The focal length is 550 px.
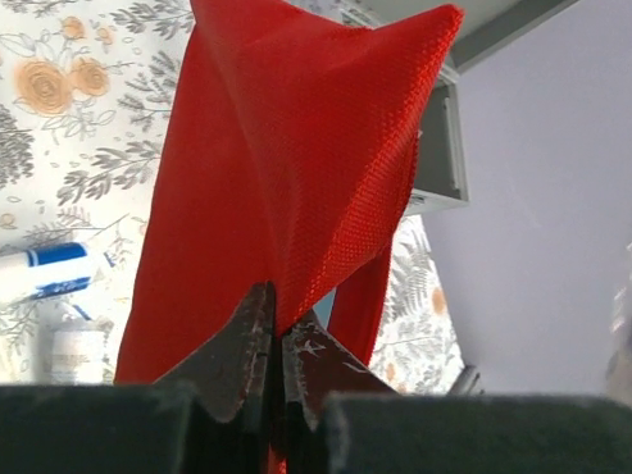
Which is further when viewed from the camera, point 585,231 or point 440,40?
point 585,231

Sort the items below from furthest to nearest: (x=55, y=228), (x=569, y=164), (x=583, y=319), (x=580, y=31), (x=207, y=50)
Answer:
1. (x=583, y=319)
2. (x=569, y=164)
3. (x=580, y=31)
4. (x=55, y=228)
5. (x=207, y=50)

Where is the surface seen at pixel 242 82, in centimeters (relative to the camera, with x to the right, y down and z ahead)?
(-1.8, -3.9, 13.6)

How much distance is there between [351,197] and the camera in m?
0.109

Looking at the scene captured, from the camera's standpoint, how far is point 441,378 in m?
0.813

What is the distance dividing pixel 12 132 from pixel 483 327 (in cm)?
73.3

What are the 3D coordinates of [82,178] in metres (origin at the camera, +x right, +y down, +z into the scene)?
(-0.172, -0.043, 0.395)

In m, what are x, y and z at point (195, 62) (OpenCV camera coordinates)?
(-0.037, -0.054, 0.167)

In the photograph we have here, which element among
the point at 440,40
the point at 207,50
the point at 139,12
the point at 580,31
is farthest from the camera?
the point at 580,31

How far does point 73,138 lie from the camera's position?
1.290 ft

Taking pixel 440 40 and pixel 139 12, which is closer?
pixel 440 40

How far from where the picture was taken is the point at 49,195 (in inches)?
14.66

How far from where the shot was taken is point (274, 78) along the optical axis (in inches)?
5.02

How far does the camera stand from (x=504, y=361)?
88.7 cm

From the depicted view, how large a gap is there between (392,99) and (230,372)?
6.1cm

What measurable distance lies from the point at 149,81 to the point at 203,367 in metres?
0.417

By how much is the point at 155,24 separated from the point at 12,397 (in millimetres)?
492

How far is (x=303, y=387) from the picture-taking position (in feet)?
0.259

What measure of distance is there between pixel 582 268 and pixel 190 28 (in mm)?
600

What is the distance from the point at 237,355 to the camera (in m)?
0.092

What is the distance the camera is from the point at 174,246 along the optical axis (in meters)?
0.160

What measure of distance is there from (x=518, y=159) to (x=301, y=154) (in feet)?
2.322

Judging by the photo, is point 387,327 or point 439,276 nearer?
point 387,327
